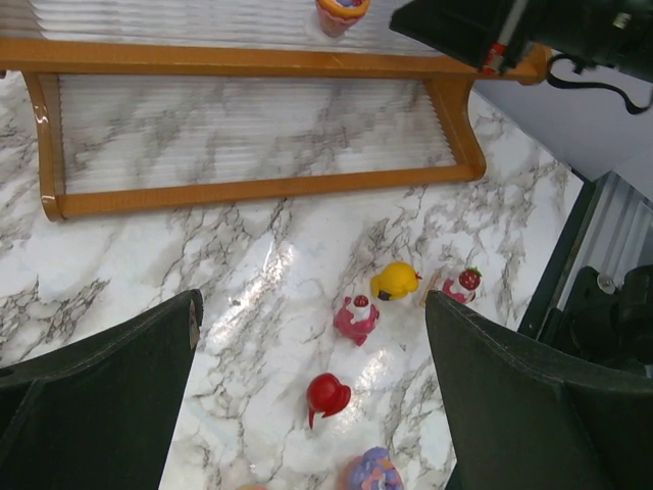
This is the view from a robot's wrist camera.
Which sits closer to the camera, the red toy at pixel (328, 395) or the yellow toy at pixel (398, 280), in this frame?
red toy

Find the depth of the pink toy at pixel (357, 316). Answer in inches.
14.6

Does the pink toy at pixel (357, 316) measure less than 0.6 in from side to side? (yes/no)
No

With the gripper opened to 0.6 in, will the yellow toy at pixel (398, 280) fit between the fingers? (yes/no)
No

